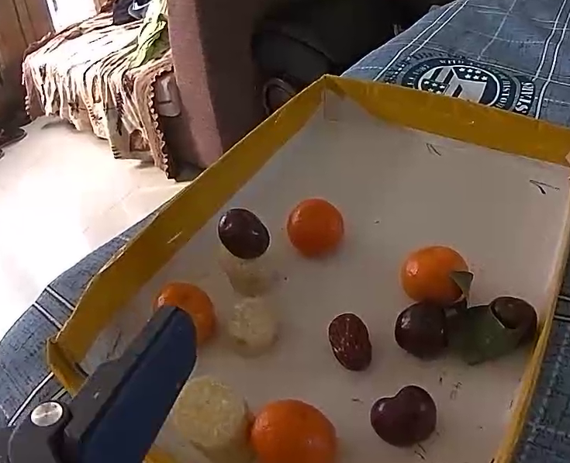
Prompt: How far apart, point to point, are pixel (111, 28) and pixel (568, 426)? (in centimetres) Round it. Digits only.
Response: 250

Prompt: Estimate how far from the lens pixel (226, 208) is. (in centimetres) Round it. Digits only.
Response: 34

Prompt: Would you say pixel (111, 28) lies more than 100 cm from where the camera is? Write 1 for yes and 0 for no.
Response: 1

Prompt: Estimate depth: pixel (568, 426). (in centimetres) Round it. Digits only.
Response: 19

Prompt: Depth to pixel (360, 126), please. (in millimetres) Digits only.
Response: 395

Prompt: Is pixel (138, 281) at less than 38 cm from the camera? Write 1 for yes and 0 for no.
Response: 1

